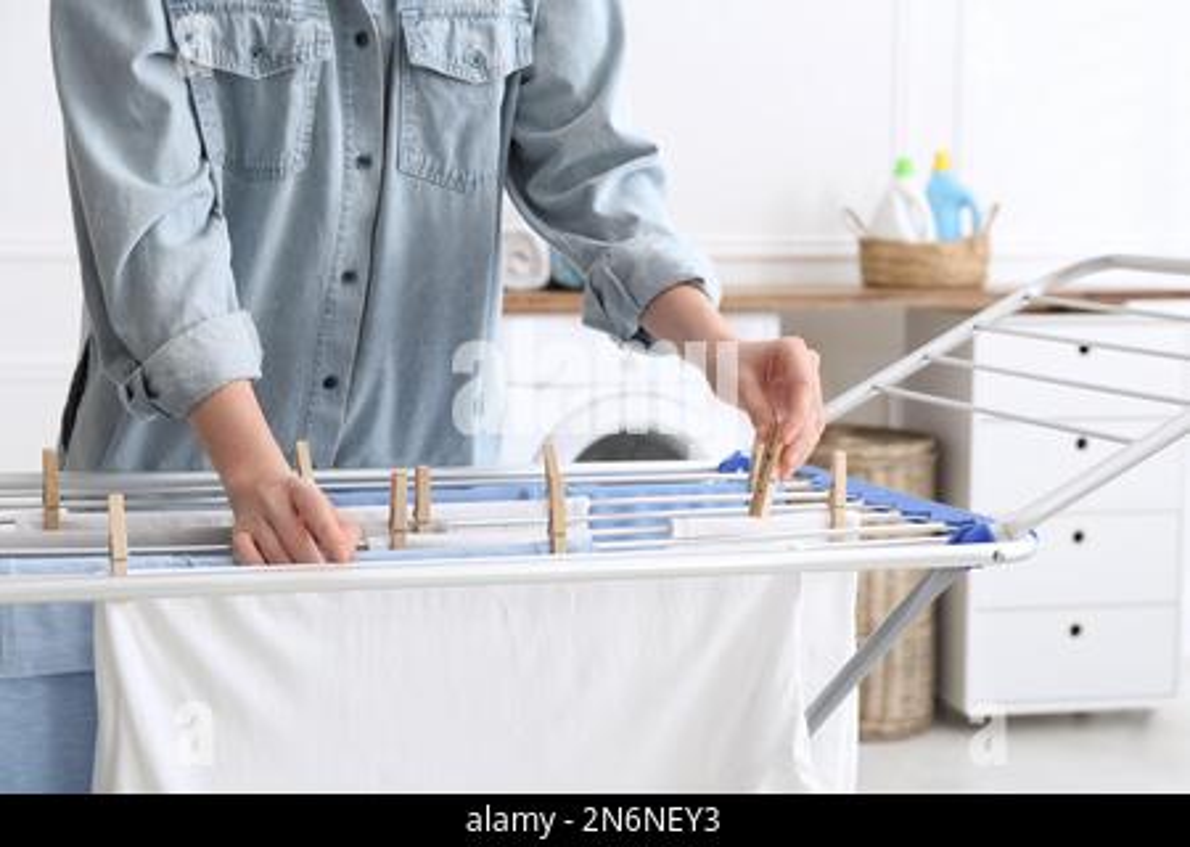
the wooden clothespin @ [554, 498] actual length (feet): 0.3
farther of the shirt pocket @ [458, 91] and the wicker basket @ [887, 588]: wicker basket
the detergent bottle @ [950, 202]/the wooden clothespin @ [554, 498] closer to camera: wooden clothespin
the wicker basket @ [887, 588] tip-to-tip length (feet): 1.6
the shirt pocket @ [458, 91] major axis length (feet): 0.5
